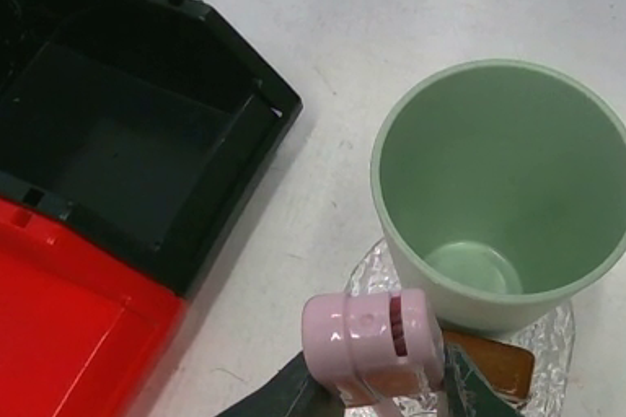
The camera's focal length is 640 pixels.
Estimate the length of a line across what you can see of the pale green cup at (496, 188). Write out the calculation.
Physical size ≈ 8.8 cm
Edge pixels: (393, 255), (613, 114)
Size in the image = √((613 - 393)² + (255 - 114)²) = 261 px
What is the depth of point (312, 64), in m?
0.376
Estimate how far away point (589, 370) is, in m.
0.318
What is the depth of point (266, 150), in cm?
32.2
